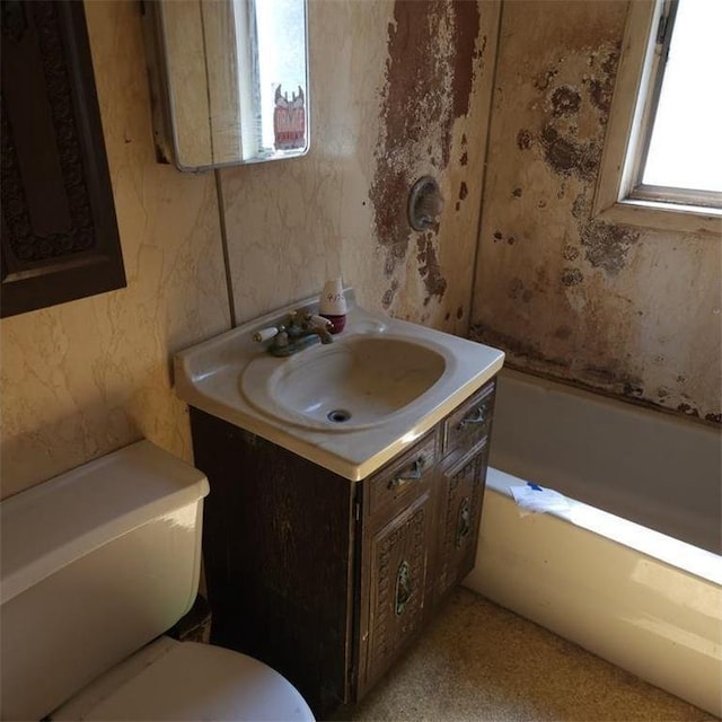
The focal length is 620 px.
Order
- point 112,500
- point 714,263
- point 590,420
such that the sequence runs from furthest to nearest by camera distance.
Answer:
point 590,420 > point 714,263 > point 112,500

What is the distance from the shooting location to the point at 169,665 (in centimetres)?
120

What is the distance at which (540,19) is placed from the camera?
1.94 m

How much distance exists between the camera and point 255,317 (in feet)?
4.82

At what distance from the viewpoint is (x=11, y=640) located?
98 cm

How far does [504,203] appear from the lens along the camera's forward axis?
87.1 inches

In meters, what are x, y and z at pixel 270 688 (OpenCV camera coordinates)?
(-0.17, 0.62, 1.17)

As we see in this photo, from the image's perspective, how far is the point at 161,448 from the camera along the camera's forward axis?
1.30 meters

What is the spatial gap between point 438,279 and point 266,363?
931mm

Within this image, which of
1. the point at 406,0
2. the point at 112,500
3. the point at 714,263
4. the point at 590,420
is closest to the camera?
the point at 112,500

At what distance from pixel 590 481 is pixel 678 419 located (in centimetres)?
38

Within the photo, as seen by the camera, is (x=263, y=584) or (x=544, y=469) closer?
(x=263, y=584)

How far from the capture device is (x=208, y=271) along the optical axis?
1319 millimetres

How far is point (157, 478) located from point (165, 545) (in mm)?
123

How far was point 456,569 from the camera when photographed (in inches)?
66.6

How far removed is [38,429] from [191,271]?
419 mm

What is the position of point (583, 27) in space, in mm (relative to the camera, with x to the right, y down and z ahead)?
(675, -1010, 1878)

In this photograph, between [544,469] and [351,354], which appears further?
[544,469]

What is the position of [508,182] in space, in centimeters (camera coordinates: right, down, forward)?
(52, -63, 218)

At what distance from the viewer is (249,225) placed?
1369 millimetres

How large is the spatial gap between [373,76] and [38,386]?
1080mm

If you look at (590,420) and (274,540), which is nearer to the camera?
(274,540)

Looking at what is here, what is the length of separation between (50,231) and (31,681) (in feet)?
2.47
